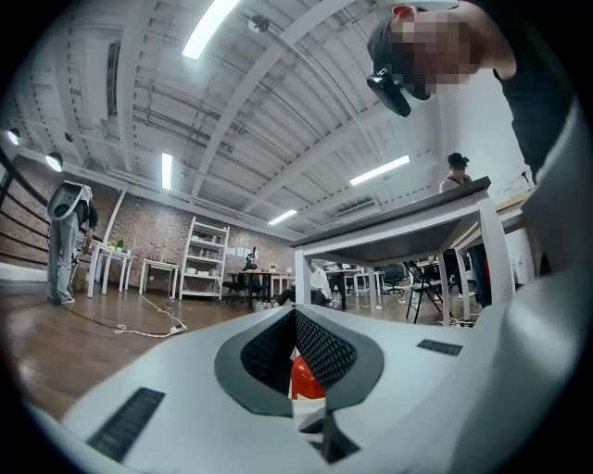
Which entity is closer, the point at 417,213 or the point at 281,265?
the point at 417,213

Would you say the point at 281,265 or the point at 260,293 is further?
the point at 281,265

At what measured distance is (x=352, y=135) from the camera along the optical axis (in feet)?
6.46

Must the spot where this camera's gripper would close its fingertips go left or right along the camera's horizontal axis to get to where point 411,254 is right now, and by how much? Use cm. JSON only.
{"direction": "right", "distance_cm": 103.2}

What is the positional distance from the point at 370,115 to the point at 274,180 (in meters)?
2.40

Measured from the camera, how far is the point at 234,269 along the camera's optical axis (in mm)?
4162

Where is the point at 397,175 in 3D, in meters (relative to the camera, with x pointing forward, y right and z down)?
(3.077, 2.712, -1.560)

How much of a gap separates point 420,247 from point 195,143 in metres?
3.73

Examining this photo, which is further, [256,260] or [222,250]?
[256,260]

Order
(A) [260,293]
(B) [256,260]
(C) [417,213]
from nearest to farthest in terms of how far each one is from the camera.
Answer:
(C) [417,213], (A) [260,293], (B) [256,260]

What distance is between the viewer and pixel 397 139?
83.45 inches

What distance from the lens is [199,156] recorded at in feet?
8.23

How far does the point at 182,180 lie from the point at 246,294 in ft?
12.51

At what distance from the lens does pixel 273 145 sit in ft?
8.16

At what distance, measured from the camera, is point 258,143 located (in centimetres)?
239.5

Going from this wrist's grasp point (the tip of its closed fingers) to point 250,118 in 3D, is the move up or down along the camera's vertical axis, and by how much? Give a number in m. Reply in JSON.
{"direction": "up", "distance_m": 2.009}

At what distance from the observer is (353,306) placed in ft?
8.59

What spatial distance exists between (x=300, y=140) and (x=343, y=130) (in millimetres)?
811

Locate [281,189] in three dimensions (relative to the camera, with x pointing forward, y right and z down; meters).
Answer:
(3.867, -0.398, -1.274)

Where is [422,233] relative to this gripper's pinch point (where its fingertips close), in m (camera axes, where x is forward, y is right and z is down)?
(0.383, 0.554, -0.054)

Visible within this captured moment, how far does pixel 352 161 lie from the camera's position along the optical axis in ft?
9.32

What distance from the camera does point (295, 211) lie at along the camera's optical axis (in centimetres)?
381.7

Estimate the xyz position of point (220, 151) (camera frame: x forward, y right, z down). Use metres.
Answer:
(2.479, -1.554, -1.735)

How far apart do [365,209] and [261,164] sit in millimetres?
3408

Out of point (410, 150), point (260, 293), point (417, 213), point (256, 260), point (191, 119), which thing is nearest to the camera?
point (417, 213)

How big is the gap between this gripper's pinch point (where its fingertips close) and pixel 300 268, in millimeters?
538

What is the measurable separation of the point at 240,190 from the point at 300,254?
3.41 metres
